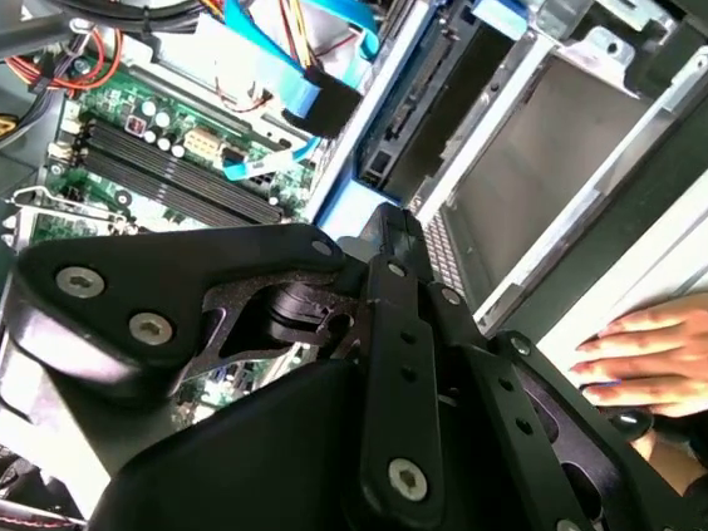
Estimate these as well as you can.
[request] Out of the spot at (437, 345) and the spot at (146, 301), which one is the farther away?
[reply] the spot at (437, 345)
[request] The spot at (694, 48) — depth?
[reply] approx. 146 mm
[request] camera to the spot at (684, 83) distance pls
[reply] approx. 153 mm
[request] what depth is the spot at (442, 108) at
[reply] approx. 173 mm
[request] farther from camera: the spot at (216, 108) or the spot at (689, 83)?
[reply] the spot at (216, 108)
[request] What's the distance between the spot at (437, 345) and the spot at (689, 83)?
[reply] approx. 121 mm
